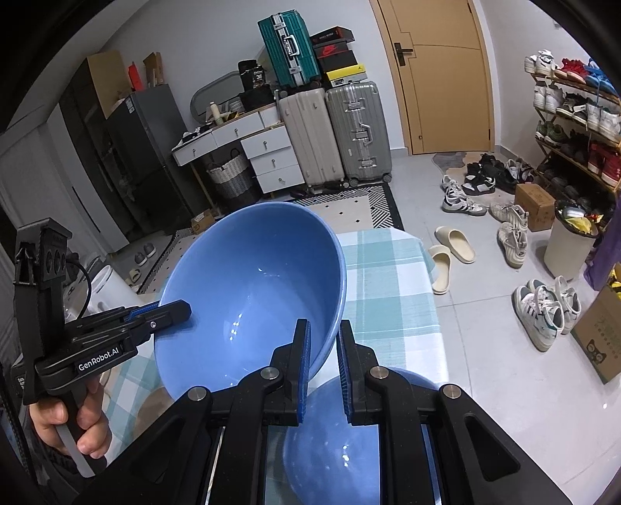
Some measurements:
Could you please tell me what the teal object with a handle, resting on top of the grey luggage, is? It is a teal suitcase.
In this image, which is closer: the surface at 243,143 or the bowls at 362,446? bowls at 362,446
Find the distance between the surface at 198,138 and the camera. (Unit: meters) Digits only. 1.62
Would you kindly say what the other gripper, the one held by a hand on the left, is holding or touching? A blue bowl
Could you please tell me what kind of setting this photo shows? A room inside a home
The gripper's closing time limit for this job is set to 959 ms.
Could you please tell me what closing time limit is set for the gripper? 959 ms
